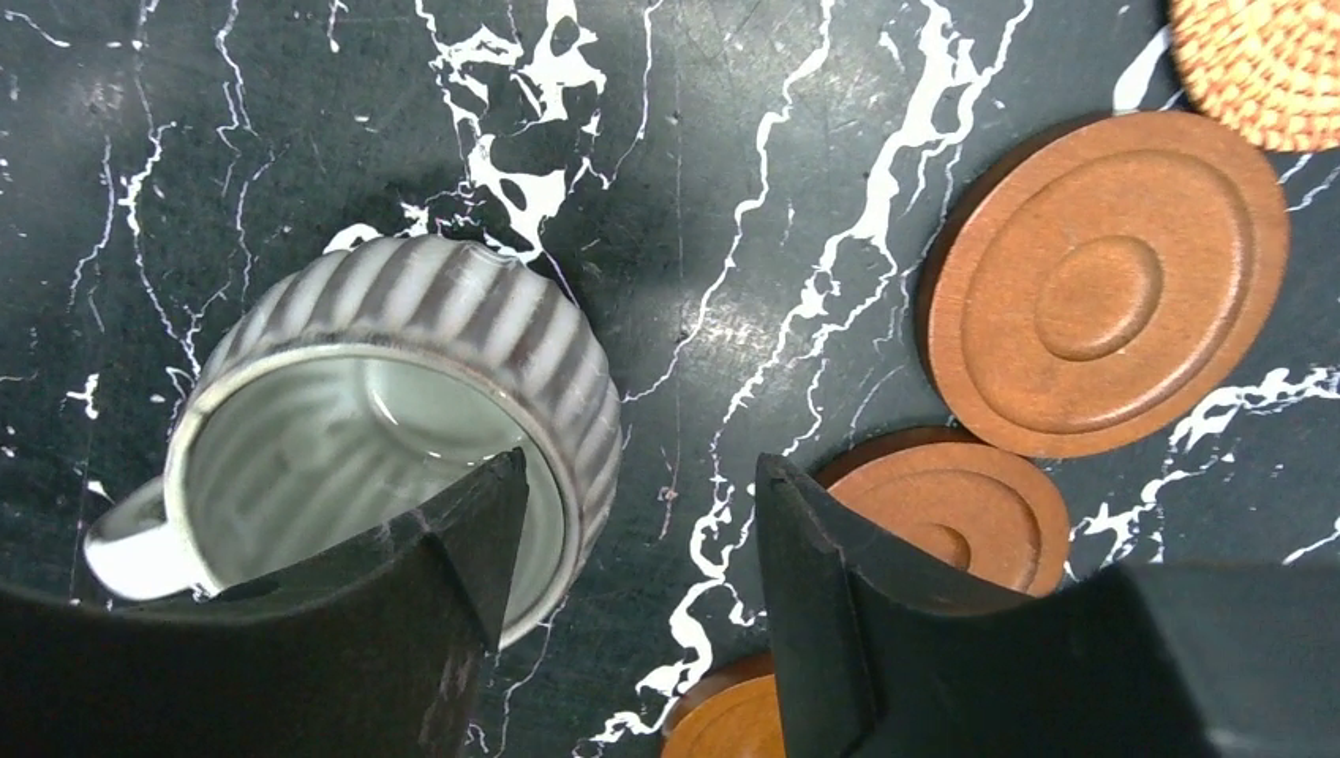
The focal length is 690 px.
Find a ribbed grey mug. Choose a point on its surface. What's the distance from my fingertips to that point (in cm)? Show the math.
Where the fingertips would meet: at (634, 467), depth ≈ 14.9 cm
Ribbed grey mug: at (411, 362), depth ≈ 12.9 cm
Ahead = object depth − fingertip depth = 12.9 − 14.9 = -2.0 cm
Right of the fingertips ≈ -4.1 cm
Down from the fingertips ≈ -2.2 cm
Total distance = √(ahead² + right² + down²) = √((-2.0)² + (-4.1)² + (-2.2)²) = 5.1 cm
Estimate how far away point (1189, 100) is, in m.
0.194
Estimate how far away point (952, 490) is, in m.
0.236
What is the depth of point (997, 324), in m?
0.210
